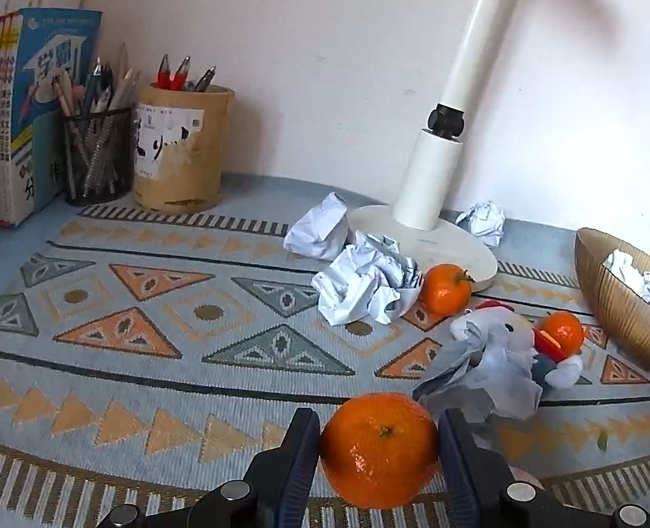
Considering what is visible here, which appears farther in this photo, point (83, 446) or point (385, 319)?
point (385, 319)

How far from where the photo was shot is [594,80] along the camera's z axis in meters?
0.37

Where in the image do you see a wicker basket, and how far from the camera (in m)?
[629,327], 0.252 m

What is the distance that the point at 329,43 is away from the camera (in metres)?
0.37

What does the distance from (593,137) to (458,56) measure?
25.2cm

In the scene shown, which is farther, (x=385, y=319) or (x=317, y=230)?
(x=317, y=230)

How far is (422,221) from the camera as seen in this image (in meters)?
0.39

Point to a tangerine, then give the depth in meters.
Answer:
[380,449], 0.099 meters

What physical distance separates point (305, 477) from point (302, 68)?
1.306 feet

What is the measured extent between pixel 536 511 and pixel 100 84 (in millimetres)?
459

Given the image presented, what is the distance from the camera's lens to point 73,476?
0.398 feet

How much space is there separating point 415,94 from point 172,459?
0.41 meters

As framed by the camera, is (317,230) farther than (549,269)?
No

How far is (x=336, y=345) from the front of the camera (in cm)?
23.2

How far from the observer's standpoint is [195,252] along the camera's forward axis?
0.978 ft

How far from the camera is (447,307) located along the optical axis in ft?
0.88

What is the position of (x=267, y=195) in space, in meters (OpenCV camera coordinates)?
(-0.066, -0.079, 0.430)

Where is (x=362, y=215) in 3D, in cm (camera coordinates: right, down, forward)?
(3.7, -4.9, 38.5)

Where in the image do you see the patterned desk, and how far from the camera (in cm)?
[131, 340], 20.1 cm

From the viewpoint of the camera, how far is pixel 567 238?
0.47 meters
